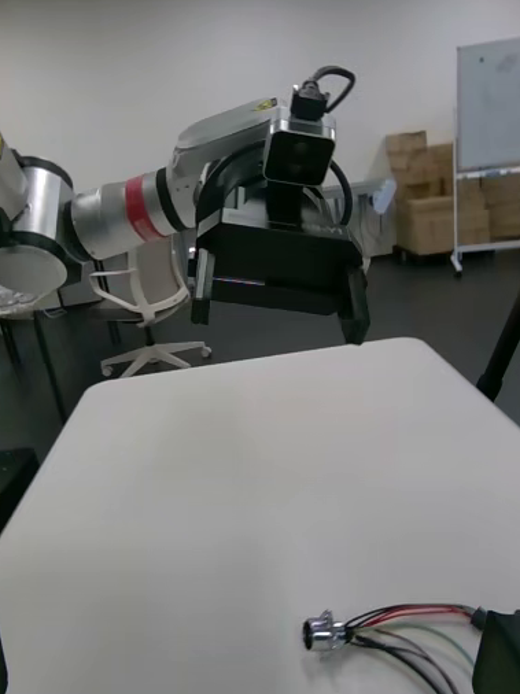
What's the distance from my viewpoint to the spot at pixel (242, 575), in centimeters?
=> 56.7 cm
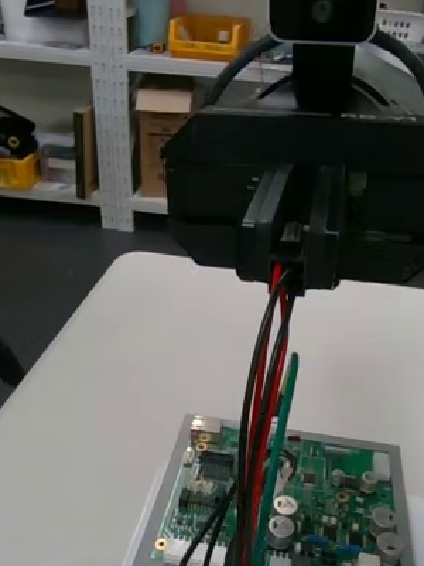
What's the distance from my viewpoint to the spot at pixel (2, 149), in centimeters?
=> 277.8 cm
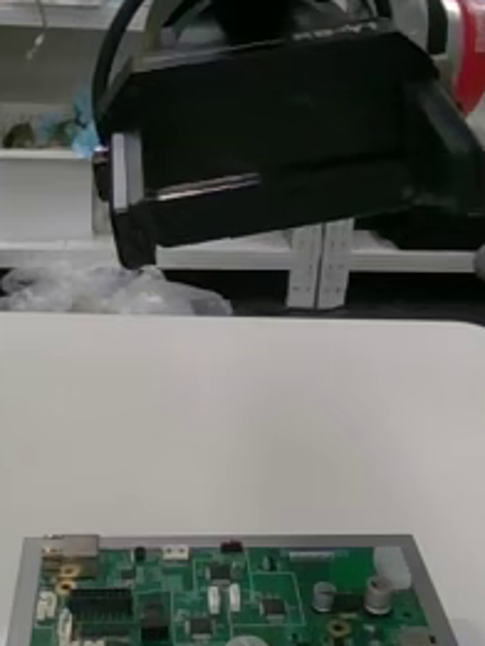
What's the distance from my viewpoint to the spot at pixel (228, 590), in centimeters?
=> 44.3 cm
